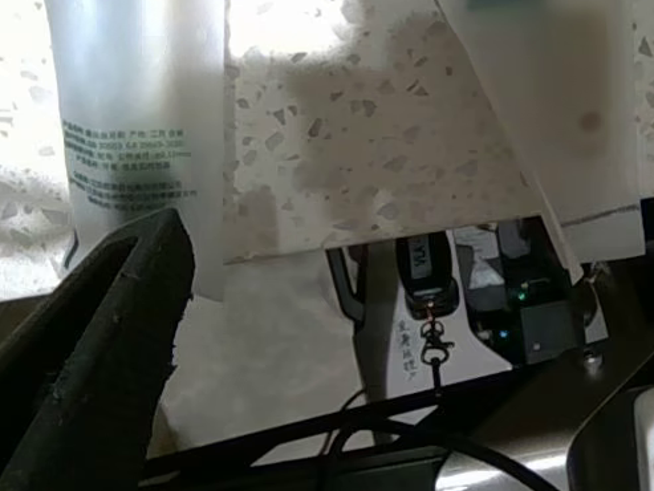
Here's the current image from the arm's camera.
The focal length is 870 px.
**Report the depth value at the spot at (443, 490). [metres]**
roughly 0.320 m

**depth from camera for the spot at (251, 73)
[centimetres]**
roughly 18.5 cm

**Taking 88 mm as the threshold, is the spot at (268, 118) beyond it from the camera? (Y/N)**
Y

